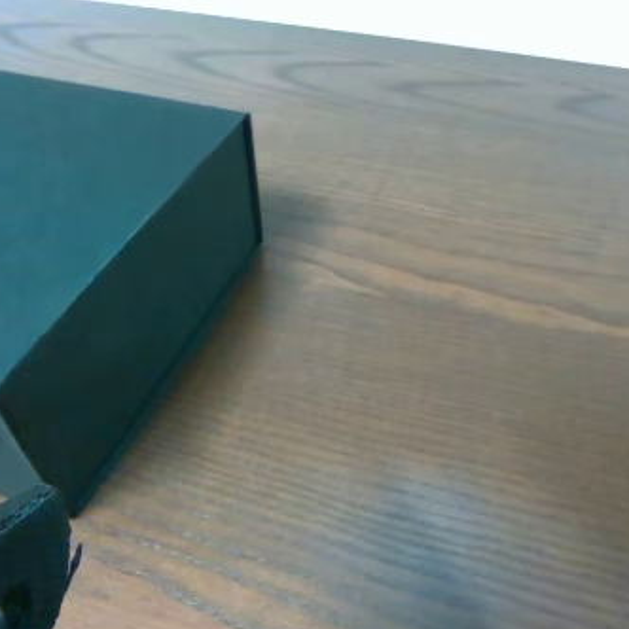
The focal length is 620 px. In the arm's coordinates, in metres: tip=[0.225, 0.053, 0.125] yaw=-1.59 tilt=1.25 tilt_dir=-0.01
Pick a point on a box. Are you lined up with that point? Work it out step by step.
Box: pixel (118, 321)
Going straight down, the gripper lands: below the image
Error right in the image ≈ -0.093 m
Error up in the image ≈ 0.123 m
Image right, in the arm's axes = (cos(yaw), sin(yaw)) = (cos(-1.59), sin(-1.59)) = (-0.019, -1.000)
Image up, in the arm's axes = (-sin(yaw), cos(yaw)) = (1.000, -0.019)
Move = error right × image right + error up × image up = -0.093 × (-0.019, -1.000) + 0.123 × (1.000, -0.019) = (0.125, 0.091) m
New position = tip + move = (0.225, 0.053) + (0.125, 0.091) = (0.350, 0.144) m
Distance to move = √(0.125² + 0.091²) = 0.155 m
Lined up (within 0.02 m)? 0.155 ≥ 0.02, so no
